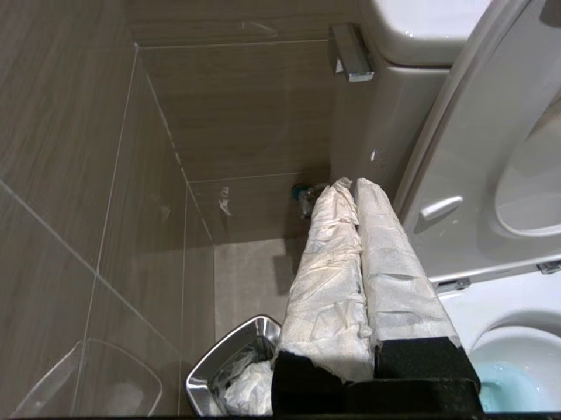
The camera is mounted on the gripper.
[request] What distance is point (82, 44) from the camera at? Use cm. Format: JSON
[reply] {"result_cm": 42}
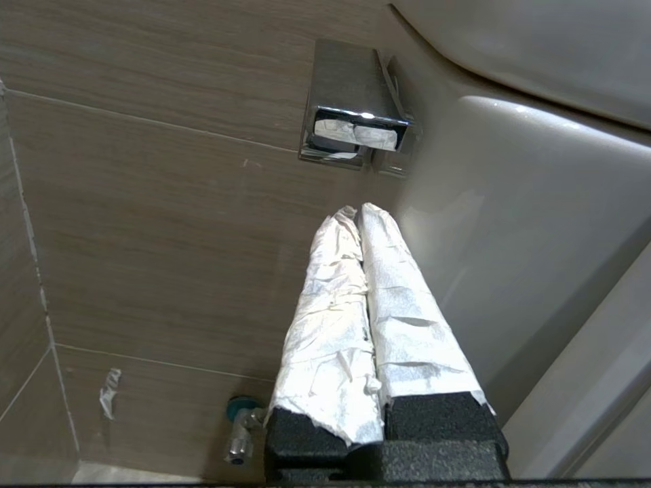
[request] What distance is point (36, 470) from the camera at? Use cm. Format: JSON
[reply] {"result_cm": 56}
